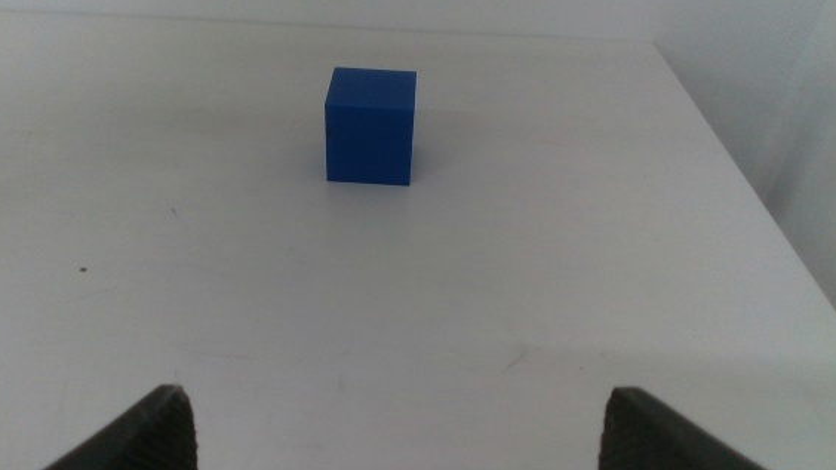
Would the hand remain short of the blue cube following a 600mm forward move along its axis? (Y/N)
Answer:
N.
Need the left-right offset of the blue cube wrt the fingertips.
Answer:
5mm left.
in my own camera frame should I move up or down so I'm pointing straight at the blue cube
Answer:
Up.
